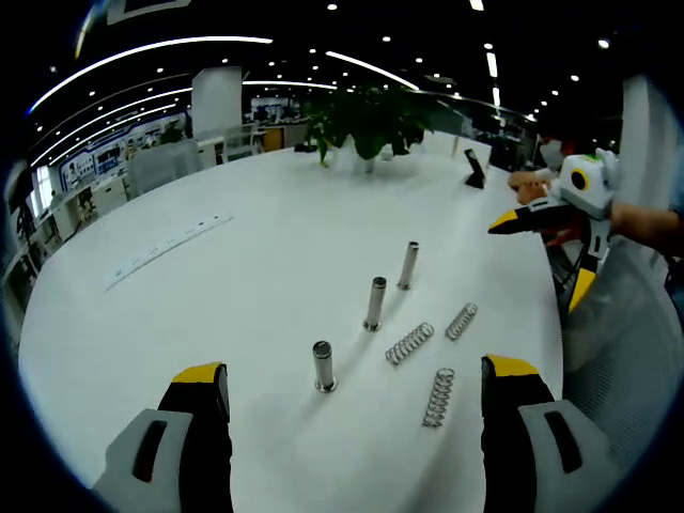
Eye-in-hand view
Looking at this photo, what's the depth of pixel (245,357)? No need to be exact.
18 centimetres

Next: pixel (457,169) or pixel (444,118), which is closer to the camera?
pixel (457,169)

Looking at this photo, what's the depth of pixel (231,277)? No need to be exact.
26 centimetres

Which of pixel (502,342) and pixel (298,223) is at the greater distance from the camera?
pixel (298,223)

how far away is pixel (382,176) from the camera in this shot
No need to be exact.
66 centimetres

